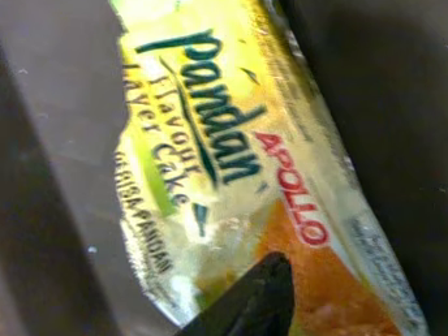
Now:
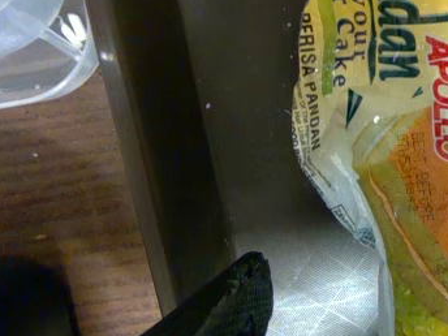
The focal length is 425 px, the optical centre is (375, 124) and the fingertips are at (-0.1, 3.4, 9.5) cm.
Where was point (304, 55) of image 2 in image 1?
[122, 190]
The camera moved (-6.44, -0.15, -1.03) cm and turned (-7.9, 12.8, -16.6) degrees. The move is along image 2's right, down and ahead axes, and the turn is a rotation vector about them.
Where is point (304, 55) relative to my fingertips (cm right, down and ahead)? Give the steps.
In image 1: (122, 190)
Lens distortion: small
Corrected for the turn = (122, 190) rotated by (7.9, -12.8, 16.6) degrees = (-30, 34)
Shift in x = -30 − 304 = -334 px
Pixels from centre = -30 − 375 = -405 px
Depth = (focal length × move right − pixels from centre × move ahead) ÷ shift = (425 × (-6.44) − (-405) × (-1.03)) ÷ (-334) = (-2737 − 417.15) ÷ (-334) = -3154.15 ÷ (-334) = 9.4 cm
Right of the camera = (x − centre x) × depth ÷ focal length = (304 − 375) × 9.4 ÷ 425 = -1.6 cm
Down from the camera = (y − centre y) × depth ÷ focal length = (55 − 124) × 9.4 ÷ 425 = -1.5 cm
From the fingertips = (right, down, depth) − fingertips = (-1.6, -1.5, 9.4) − (-0.1, 3.4, 9.5) = (-1.5, -4.9, -0.1) cm
Between the fingers? no
